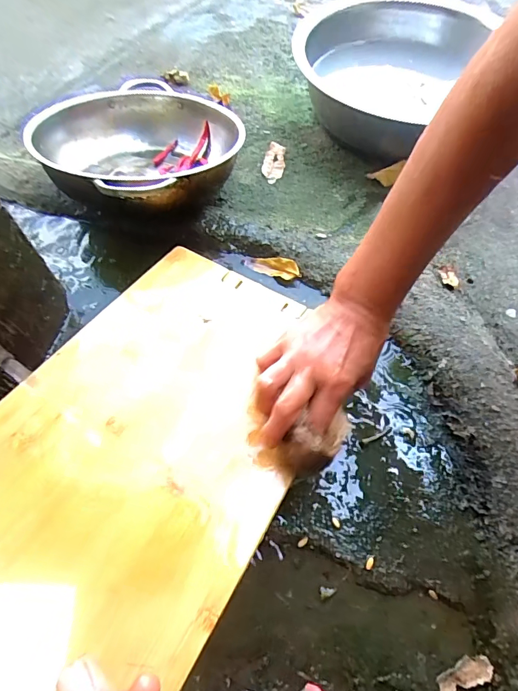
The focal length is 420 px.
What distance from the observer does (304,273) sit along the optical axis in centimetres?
51.5

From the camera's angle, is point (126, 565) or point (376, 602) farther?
point (376, 602)

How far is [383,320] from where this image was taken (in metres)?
0.338

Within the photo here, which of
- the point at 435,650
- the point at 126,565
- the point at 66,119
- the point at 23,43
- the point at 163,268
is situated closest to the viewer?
the point at 126,565

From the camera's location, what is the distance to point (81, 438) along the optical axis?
0.362 m

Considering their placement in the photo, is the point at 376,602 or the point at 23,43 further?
the point at 23,43

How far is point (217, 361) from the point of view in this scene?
1.387 feet

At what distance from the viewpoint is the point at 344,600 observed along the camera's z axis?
0.358 m

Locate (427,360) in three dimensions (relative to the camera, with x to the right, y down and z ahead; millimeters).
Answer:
(186, 16, 459)

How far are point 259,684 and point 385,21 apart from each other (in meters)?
0.916

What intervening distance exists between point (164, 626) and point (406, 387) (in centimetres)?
31.8

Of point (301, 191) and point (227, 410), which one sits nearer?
point (227, 410)

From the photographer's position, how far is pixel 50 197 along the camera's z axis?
0.566 meters

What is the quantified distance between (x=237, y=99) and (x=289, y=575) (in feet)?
2.400

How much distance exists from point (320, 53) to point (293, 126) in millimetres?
137

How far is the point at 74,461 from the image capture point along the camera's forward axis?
35.0cm

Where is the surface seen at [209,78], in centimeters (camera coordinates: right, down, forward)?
(-9.1, -48.8, 76.0)

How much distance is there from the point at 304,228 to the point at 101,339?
0.300 m

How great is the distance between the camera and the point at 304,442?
0.322 m

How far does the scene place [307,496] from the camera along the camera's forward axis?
39.6cm

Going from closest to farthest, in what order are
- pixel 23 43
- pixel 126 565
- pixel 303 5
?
pixel 126 565 < pixel 23 43 < pixel 303 5

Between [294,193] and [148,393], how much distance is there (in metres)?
0.375

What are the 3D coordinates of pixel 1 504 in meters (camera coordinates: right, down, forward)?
(-0.199, 0.123, 0.322)
